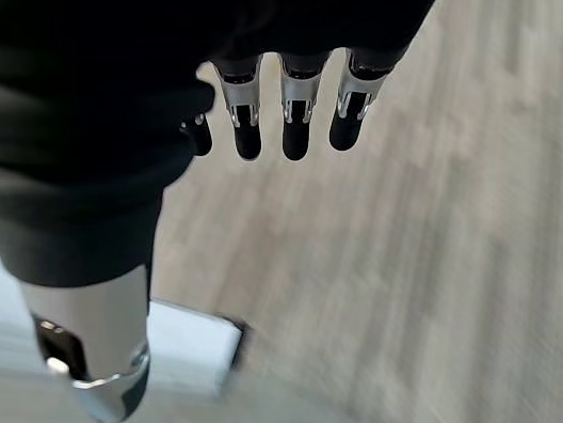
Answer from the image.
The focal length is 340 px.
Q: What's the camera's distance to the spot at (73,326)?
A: 6.3 centimetres
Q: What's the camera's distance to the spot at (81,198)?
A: 5.0 centimetres
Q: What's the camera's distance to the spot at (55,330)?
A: 6.3 centimetres
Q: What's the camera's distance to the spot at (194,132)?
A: 16.0 centimetres
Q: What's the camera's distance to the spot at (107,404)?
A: 9.4 centimetres
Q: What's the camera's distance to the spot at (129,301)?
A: 6.6 centimetres
